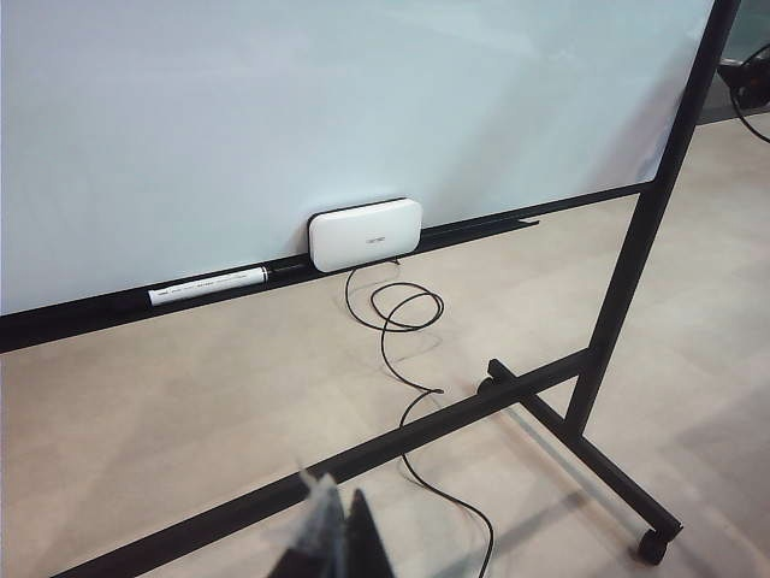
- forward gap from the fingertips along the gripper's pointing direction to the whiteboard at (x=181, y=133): 39.4 centimetres
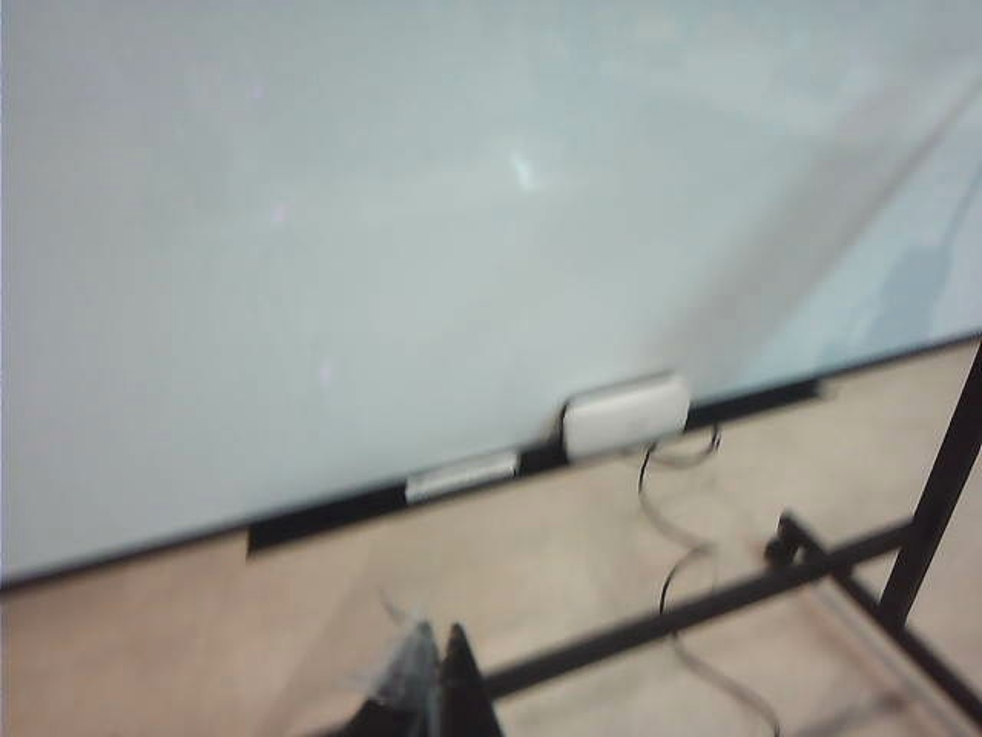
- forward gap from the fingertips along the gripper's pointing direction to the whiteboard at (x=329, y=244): 41.9 centimetres
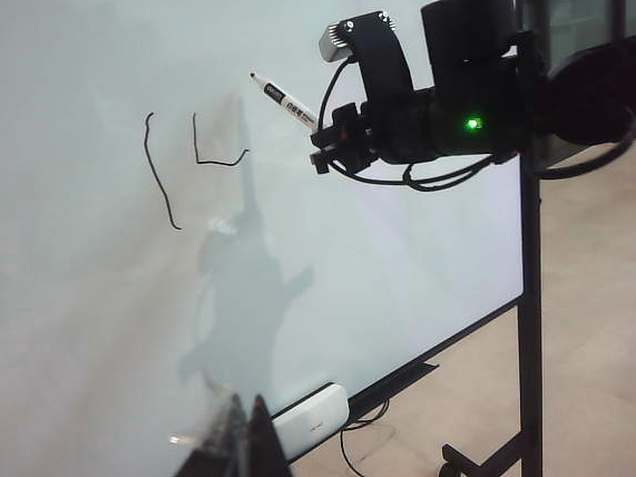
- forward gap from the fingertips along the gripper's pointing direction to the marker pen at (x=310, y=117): 43.2 centimetres
